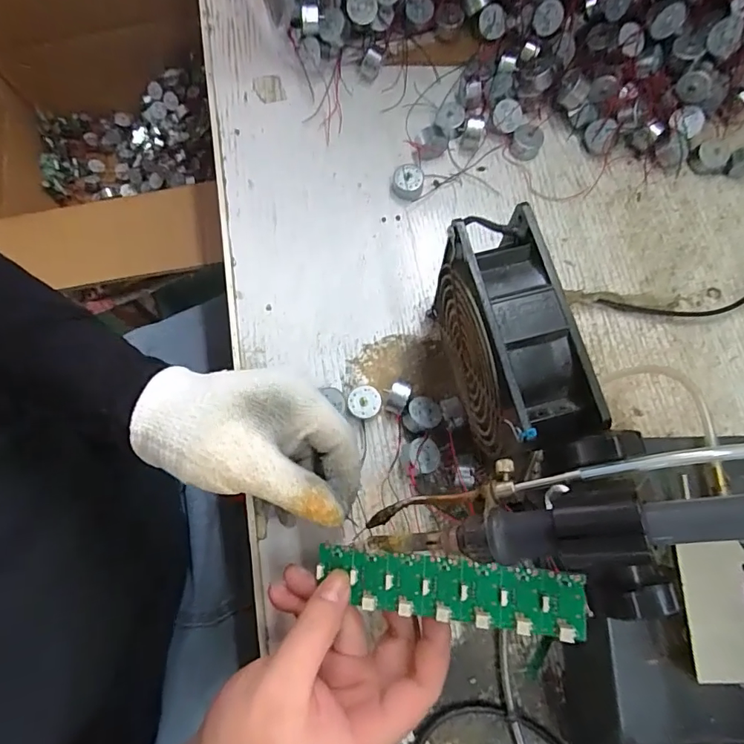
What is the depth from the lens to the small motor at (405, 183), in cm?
36.8
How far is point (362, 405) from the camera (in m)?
0.32
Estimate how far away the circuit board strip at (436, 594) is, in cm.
24.5
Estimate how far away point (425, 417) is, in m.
0.31
